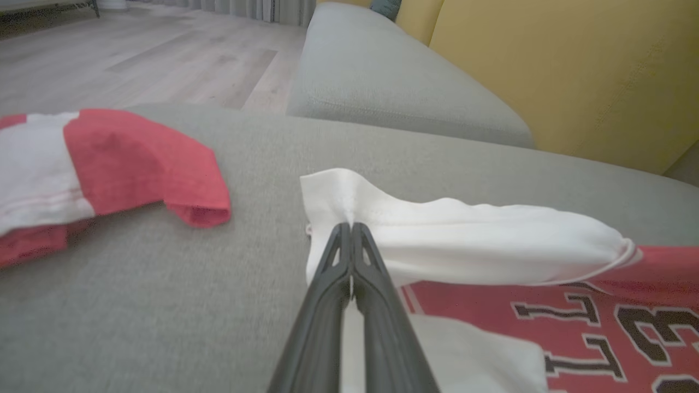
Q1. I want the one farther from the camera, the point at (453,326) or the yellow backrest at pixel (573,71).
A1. yellow backrest at pixel (573,71)

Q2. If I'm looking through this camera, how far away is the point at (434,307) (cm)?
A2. 15.9

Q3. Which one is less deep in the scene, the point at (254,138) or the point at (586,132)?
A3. point at (254,138)

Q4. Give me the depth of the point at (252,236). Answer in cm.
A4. 17.8

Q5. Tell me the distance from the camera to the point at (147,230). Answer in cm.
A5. 16.9

